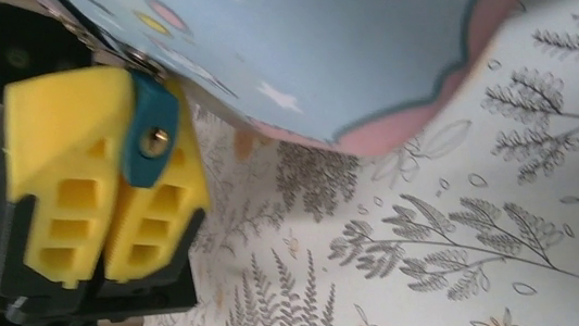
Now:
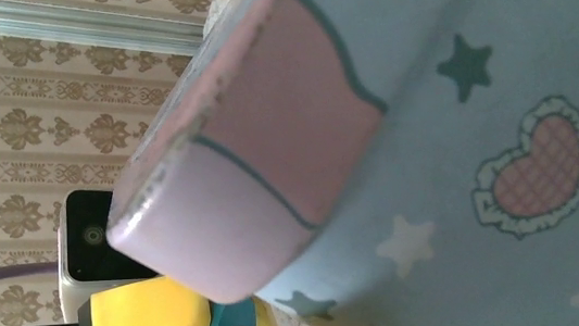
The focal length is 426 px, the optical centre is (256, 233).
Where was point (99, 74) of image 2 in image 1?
out of view
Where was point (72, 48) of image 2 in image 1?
out of view
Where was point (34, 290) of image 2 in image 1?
out of view
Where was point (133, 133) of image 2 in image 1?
hidden
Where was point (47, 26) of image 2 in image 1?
out of view
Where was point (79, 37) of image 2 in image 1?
out of view
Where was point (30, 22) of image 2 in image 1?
out of view
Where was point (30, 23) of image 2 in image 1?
out of view
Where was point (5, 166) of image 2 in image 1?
out of view
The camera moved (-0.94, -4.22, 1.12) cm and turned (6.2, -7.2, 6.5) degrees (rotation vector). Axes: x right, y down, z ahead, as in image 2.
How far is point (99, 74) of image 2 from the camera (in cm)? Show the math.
Same point in image 1: out of view, so can't triangulate
Estimated depth: about 72.7 cm
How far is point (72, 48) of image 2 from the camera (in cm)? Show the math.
Same point in image 1: out of view, so can't triangulate
Estimated depth: about 71.8 cm
